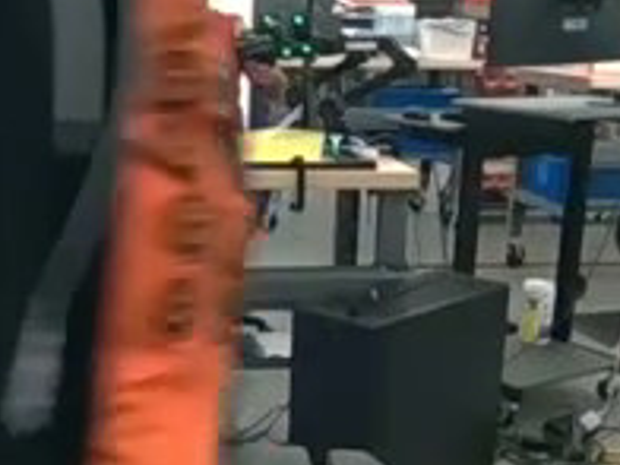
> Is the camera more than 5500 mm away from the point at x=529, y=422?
Nope
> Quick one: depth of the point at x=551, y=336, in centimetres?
The depth is 359.2 cm.
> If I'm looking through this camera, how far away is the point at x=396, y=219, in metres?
That's 2.879 m.
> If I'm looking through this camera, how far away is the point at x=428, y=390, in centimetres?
Roughly 248.2 cm from the viewpoint.
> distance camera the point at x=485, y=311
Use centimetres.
Roughly 264.6 cm from the viewpoint.
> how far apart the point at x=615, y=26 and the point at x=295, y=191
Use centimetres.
I'd say 123.8 cm.
